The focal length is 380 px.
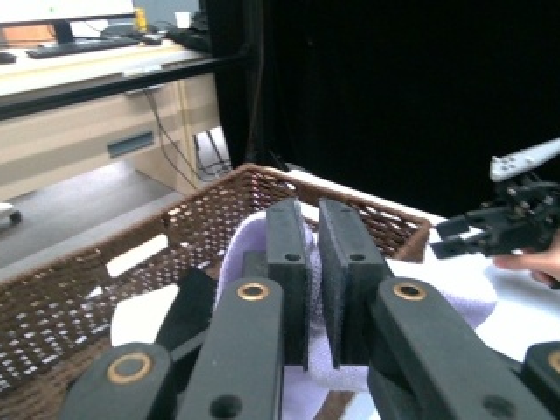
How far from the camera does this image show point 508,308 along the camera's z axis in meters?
0.46

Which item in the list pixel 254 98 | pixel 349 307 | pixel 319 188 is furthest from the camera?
pixel 254 98

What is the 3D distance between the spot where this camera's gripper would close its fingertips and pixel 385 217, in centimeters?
33.0

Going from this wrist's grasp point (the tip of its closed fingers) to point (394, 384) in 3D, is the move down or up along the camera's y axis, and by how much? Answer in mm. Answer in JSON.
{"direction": "down", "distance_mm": 26}

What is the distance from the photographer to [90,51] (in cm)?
149.4

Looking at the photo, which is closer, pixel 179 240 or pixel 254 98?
pixel 179 240

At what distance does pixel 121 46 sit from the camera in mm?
1587

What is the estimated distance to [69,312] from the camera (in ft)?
1.26

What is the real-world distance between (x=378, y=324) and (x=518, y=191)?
1.351ft

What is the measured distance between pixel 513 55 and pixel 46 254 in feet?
6.04

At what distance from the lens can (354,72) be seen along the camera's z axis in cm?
147.1

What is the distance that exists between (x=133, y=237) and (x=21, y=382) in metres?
0.18

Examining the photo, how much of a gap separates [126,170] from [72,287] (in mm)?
2058

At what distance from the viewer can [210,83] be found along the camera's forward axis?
1.83 metres

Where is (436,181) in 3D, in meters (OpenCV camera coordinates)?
(0.563, -0.104, 1.384)

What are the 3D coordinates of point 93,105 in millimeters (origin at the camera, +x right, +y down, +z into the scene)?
(-737, -411, 1472)

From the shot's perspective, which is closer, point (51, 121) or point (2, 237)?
point (51, 121)

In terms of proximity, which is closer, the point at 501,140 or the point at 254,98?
the point at 501,140

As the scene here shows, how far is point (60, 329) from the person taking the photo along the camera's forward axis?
38.1cm

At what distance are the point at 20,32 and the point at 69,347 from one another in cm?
172.5

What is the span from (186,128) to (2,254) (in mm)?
978

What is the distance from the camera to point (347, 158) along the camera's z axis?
1642 millimetres

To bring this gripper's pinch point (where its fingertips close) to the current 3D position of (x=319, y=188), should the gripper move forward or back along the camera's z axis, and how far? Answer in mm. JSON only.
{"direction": "forward", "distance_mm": 356}

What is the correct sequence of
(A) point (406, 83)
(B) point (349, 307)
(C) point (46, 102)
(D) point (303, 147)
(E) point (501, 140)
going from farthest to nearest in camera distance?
(D) point (303, 147) > (A) point (406, 83) > (E) point (501, 140) > (C) point (46, 102) > (B) point (349, 307)

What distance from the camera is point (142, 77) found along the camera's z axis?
1301mm

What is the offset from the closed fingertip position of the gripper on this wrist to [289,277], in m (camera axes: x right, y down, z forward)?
(-0.004, 0.007, -0.032)

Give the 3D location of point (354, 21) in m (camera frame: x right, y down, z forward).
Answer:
(0.270, -0.687, 1.390)
